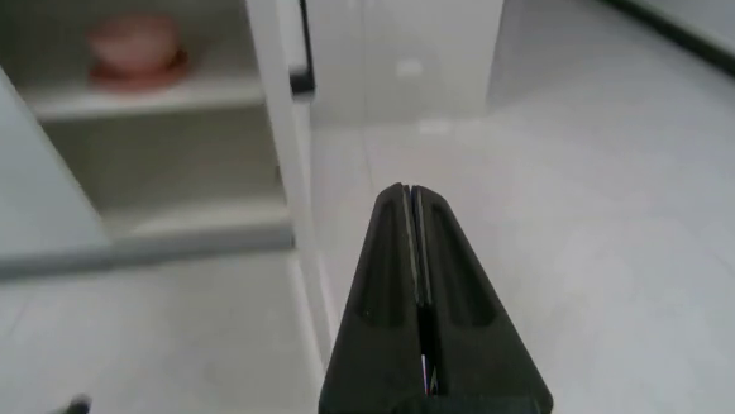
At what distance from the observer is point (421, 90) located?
1.338 metres

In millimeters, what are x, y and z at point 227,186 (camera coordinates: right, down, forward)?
(-314, -45, 932)

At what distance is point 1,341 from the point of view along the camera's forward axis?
0.834 meters

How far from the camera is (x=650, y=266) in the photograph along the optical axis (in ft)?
2.890

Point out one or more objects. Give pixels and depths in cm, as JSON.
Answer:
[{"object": "bowl", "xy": [133, 39], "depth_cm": 69.3}]

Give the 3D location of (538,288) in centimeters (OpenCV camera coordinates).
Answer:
(36.4, 17.3, 85.9)

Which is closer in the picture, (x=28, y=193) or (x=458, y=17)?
(x=28, y=193)

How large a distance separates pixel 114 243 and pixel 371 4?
880mm

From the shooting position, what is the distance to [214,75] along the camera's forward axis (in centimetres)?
74.0

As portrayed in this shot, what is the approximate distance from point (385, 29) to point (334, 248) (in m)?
0.662

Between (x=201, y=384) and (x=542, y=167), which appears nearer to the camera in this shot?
(x=201, y=384)

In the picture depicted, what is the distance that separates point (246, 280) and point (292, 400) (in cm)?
29.4

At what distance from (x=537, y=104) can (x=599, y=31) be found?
2.474ft

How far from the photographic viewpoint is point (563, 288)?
33.69 inches

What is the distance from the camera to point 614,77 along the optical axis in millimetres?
1492

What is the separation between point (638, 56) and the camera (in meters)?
1.605

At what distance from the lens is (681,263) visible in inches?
34.74

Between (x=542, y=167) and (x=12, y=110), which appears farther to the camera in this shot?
(x=542, y=167)
